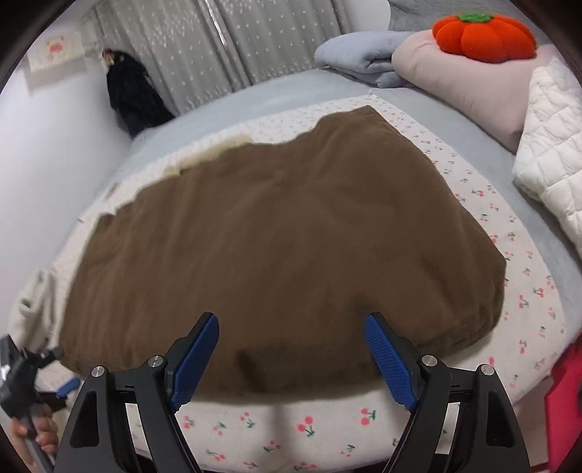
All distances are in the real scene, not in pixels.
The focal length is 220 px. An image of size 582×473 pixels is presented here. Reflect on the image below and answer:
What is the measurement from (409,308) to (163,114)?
2.368 m

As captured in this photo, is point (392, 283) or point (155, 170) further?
point (155, 170)

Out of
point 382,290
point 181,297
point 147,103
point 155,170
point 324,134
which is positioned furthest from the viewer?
point 147,103

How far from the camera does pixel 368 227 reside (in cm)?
17.0

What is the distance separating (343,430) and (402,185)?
0.678ft

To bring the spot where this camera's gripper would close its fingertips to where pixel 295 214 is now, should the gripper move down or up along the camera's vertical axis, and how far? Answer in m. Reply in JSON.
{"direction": "up", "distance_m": 0.068}

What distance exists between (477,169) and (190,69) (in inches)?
91.77

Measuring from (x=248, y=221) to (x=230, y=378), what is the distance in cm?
13.7

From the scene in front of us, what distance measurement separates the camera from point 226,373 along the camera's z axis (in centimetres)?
14.2

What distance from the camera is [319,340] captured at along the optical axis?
13.4 cm

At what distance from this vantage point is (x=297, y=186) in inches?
8.76

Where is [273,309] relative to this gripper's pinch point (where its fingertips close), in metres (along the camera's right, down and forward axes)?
(-0.014, 0.004, 0.022)

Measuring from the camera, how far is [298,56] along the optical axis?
148.2 cm

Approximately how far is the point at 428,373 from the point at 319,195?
17.4 cm

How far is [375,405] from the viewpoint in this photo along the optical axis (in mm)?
127

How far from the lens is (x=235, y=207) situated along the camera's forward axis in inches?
8.85

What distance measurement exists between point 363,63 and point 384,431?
2.978 feet

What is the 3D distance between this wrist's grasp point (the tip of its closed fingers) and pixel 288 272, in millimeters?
39

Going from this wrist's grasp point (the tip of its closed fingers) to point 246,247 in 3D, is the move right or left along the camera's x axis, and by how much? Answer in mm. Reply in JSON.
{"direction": "left", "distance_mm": 39}

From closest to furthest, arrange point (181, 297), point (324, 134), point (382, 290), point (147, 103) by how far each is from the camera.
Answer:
point (382, 290) < point (181, 297) < point (324, 134) < point (147, 103)

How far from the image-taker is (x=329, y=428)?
0.414 ft

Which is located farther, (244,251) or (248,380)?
(244,251)

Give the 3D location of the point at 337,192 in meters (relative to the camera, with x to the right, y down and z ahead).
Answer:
(0.042, -0.054, 0.200)

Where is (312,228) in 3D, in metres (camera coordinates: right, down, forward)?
(0.017, -0.018, 0.183)

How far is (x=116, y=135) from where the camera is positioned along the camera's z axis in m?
1.380

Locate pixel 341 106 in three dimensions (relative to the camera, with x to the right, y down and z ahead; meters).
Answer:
(0.125, -0.368, 0.479)

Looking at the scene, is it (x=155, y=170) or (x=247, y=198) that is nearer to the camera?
(x=247, y=198)
